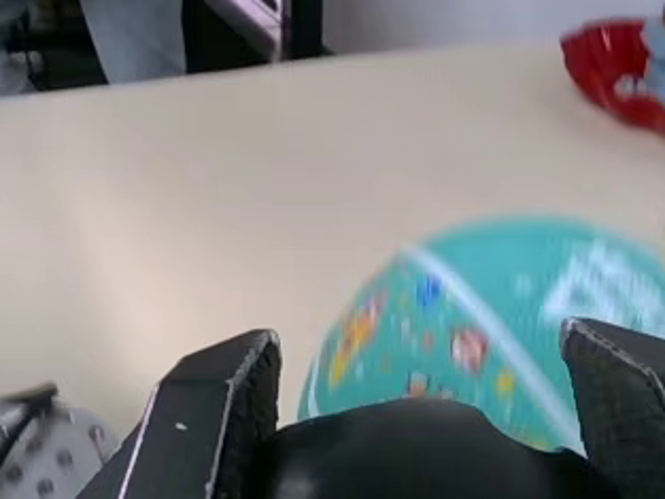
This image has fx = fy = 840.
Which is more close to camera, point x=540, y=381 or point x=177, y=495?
point x=177, y=495
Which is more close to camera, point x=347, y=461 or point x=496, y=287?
point x=347, y=461
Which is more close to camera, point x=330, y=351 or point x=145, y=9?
point x=330, y=351
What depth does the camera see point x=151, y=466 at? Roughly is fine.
3 in
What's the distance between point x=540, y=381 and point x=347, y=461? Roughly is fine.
6 in
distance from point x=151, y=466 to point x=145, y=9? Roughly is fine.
54 in
